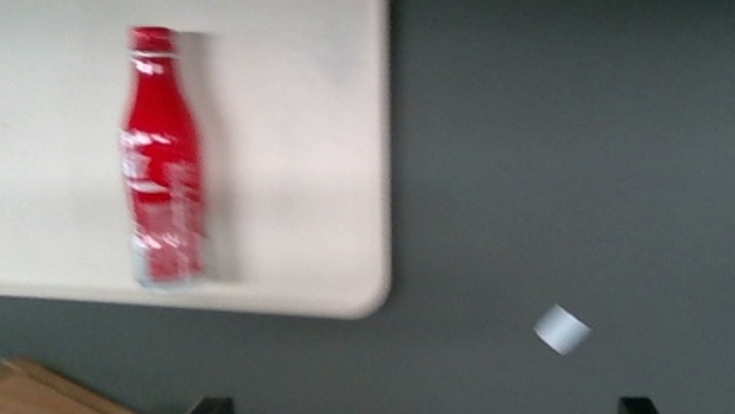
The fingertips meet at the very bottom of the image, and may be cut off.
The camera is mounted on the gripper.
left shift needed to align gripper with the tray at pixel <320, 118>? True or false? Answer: true
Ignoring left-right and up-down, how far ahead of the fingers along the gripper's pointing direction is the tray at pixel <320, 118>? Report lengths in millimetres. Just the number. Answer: 337
